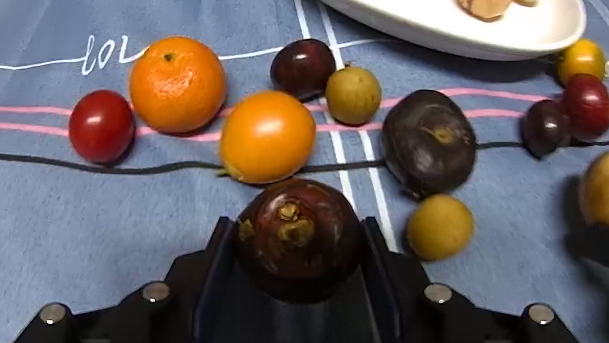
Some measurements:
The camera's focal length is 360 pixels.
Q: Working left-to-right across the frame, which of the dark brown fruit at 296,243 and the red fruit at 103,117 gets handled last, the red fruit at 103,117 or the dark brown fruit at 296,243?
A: The dark brown fruit
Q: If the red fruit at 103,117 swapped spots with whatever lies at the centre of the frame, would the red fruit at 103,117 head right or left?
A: Right
